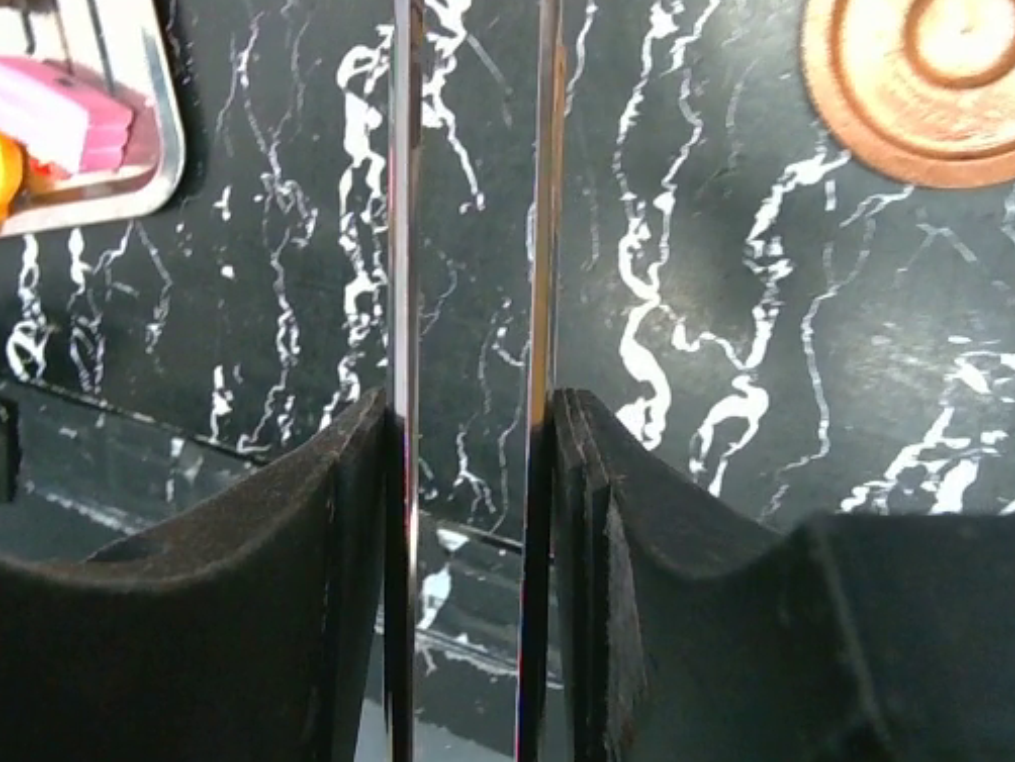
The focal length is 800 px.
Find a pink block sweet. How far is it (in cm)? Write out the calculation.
Pixel: (67, 124)
Edges: (32, 156), (72, 76)
Apparent size = sqrt((72 - 32)^2 + (156 - 76)^2) = 89 px
Physical size: about 4.3 cm
Depth = focal length * physical size / apparent size = 800 * 4.3 / 89 = 38.7 cm
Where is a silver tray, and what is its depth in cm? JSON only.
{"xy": [104, 27], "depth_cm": 38.8}
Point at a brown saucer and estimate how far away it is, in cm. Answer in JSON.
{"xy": [981, 27], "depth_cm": 27.2}
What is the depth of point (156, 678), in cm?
5.2
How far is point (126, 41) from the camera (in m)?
0.39
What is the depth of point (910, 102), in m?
0.28
